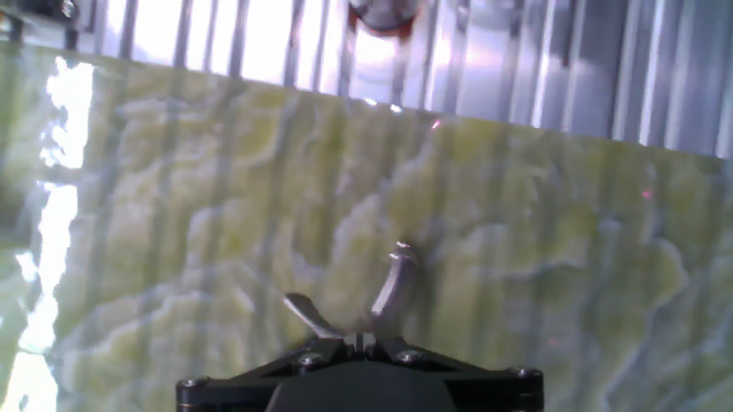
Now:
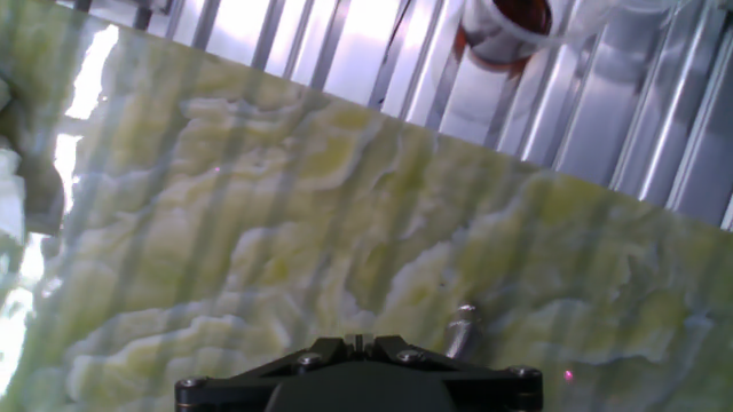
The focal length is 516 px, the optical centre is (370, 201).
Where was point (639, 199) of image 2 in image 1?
[534, 127]
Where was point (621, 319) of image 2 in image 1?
[536, 234]
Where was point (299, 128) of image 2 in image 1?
[226, 114]
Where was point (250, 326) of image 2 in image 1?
[216, 298]
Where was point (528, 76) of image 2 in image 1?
[416, 37]
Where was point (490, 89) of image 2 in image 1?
[386, 54]
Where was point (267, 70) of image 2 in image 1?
[187, 67]
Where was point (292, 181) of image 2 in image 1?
[229, 162]
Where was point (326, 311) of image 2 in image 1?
[282, 273]
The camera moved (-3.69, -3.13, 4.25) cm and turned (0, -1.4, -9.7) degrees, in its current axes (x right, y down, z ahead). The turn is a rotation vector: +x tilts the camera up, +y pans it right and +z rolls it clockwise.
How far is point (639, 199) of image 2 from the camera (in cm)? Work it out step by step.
In image 1: (534, 127)
Lens distortion: small
With the camera's turn undone = (534, 127) rotated by (0, 1.4, 9.7) degrees = (558, 156)
Disparity in x = 558 - 639 = -81 px
Pixels from centre = 558 - 370 = 188 px
Depth = (focal length × move right - pixels from centre × move ahead) / disparity = (516 × (-3.69) - 188 × 4.25) / (-81) = (-1904.04 - 799) / (-81) = -2703.04 / (-81) = 33.4 cm
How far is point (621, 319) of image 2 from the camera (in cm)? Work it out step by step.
In image 1: (536, 234)
Lens distortion: small
With the camera's turn undone = (536, 234) rotated by (0, 1.4, 9.7) degrees = (542, 263)
Disparity in x = 542 - 621 = -79 px
Pixels from centre = 542 - 370 = 172 px
Depth = (focal length × move right - pixels from centre × move ahead) / disparity = (516 × (-3.69) - 172 × 4.25) / (-79) = (-1904.04 - 731) / (-79) = -2635.04 / (-79) = 33.4 cm
